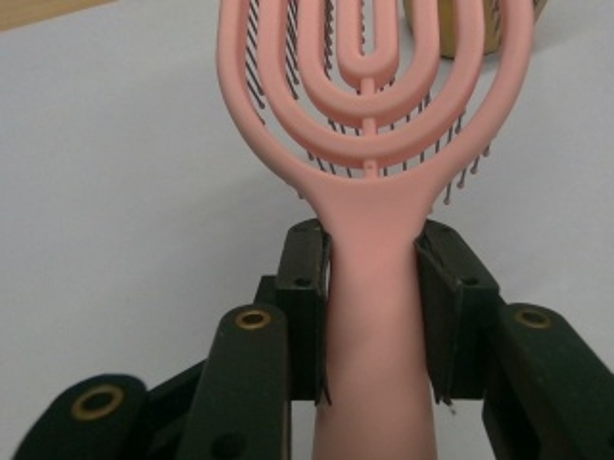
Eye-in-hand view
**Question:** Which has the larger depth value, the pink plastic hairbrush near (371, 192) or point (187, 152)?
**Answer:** Point (187, 152) sits farther back.

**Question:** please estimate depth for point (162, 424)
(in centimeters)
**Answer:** It's roughly 6.5 cm from the lens.

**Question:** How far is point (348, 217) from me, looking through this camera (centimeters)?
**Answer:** The depth is 8.0 cm.

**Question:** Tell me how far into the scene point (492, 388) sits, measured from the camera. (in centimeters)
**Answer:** Point (492, 388) sits about 6.9 cm away.

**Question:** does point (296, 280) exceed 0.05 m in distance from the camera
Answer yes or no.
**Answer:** Yes

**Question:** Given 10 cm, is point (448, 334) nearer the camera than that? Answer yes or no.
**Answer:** Yes

